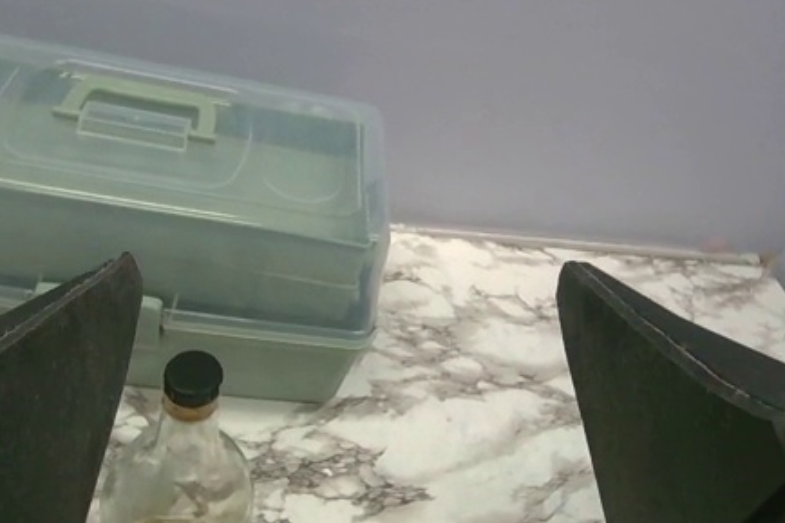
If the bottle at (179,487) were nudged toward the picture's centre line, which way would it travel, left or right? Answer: Right.
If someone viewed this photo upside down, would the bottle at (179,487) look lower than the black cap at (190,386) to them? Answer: No.
